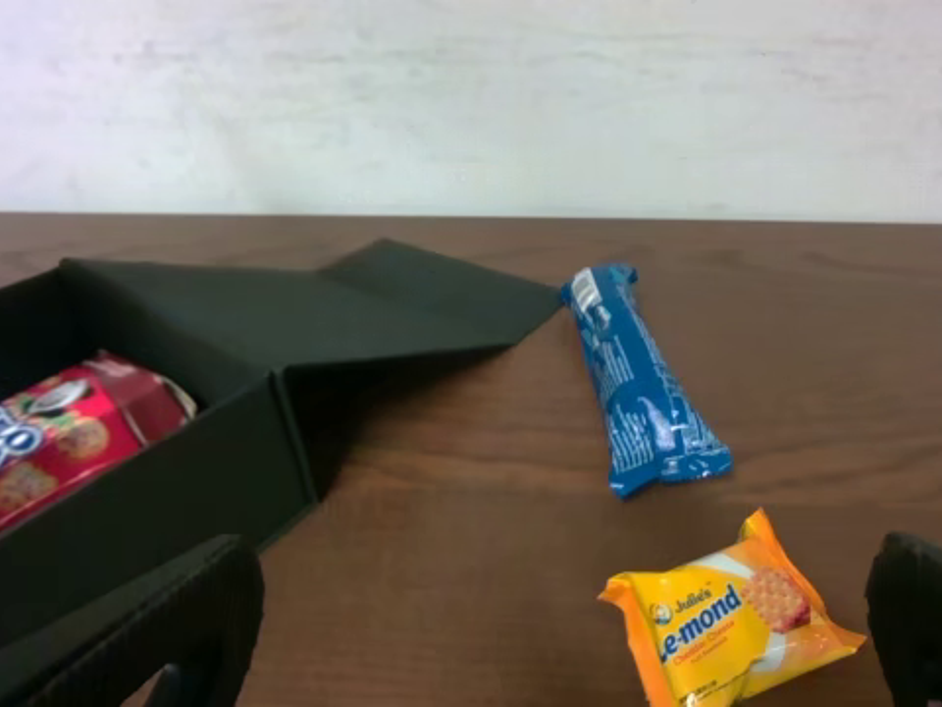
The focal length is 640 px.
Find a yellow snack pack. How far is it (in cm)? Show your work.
Position in the image: (732, 629)
Endpoints: (636, 659), (807, 581)
Size in pixels = √((807 − 636)² + (659 − 581)²) = 188 px
Actual size ≈ 7.4 cm
Distance from the camera = focal length × actual size ÷ size in pixels = 640 × 7.4 ÷ 188 = 25.2 cm
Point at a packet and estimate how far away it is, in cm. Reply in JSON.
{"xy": [664, 442], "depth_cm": 30.0}
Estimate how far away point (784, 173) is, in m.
0.578
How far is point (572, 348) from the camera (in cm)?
41.7
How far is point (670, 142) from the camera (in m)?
0.571
